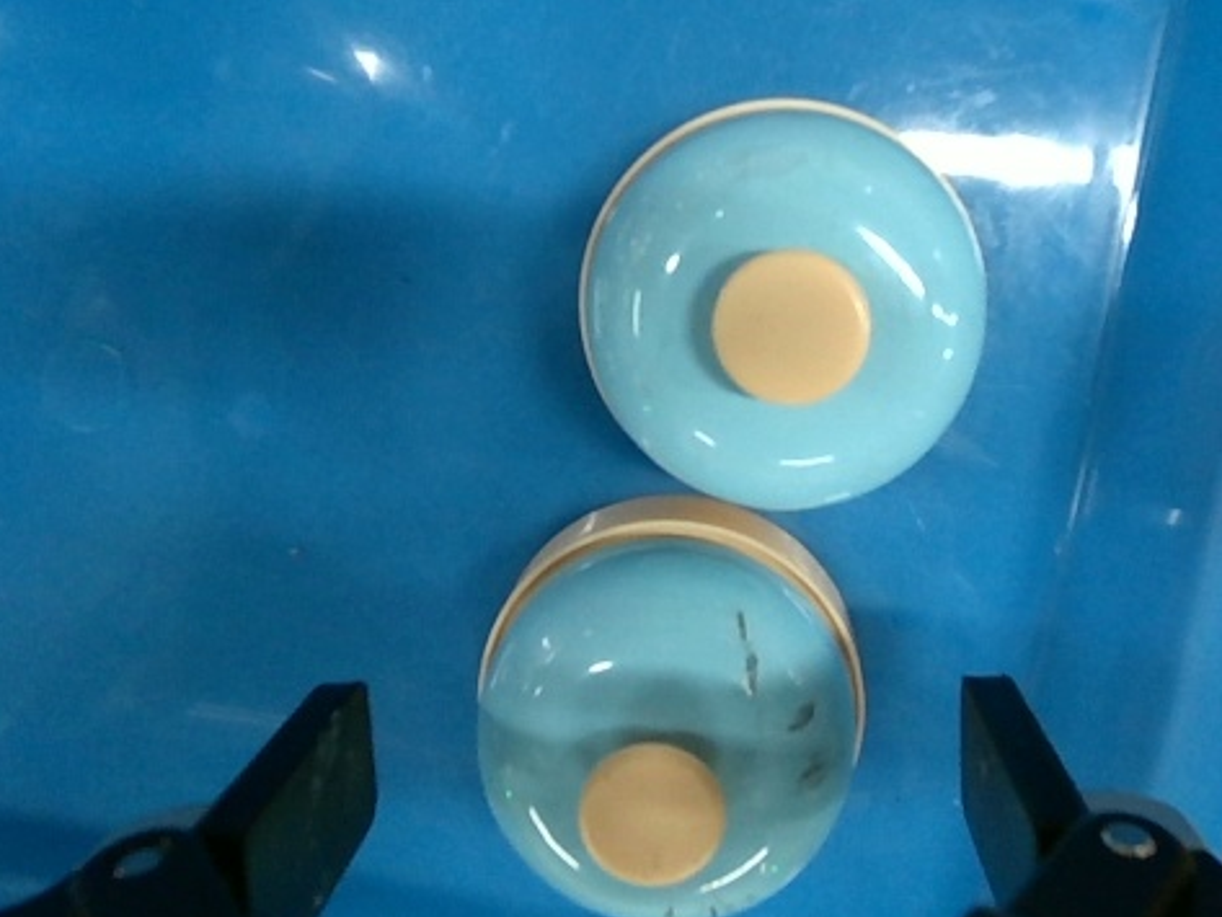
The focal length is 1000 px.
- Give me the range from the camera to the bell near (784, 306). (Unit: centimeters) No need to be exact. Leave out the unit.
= 13
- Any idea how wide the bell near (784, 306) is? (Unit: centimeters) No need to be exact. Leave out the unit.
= 6
